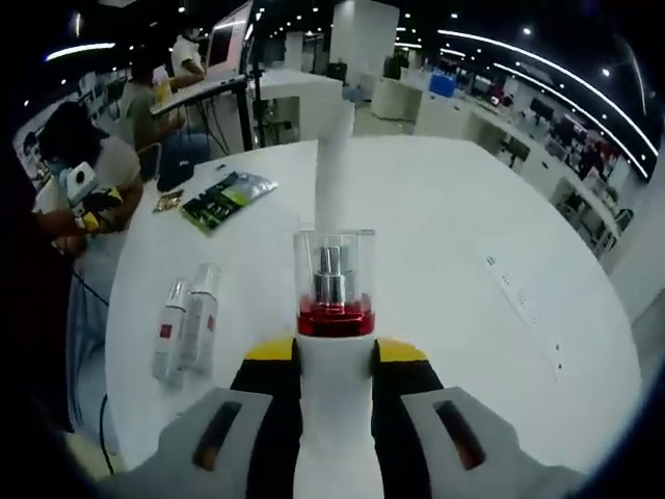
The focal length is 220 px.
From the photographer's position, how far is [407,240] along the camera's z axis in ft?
1.030

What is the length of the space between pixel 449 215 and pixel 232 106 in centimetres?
175.6

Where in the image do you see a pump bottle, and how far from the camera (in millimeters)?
(334, 312), 98 millimeters

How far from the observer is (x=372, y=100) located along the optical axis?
3.050 metres

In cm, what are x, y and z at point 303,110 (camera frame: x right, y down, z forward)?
(-29.0, -116.9, 165.7)

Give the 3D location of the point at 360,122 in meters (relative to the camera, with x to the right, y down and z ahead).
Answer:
(0.335, -1.788, 2.859)

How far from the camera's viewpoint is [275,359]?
0.082 m

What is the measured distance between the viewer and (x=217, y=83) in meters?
0.388

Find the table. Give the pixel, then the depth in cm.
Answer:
[447,260], 29.3 cm

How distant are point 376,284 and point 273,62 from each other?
17.414 feet

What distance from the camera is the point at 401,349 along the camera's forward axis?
0.304ft

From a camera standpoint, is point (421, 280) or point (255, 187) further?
point (255, 187)

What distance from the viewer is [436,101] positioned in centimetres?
201.3

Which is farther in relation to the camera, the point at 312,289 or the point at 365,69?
the point at 365,69

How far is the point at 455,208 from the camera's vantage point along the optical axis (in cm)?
38.4

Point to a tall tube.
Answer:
(334,166)

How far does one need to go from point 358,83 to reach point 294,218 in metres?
4.385

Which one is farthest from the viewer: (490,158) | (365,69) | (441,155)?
(365,69)

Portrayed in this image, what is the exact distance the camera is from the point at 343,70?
328.2 cm

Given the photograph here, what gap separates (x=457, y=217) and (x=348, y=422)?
37.5cm
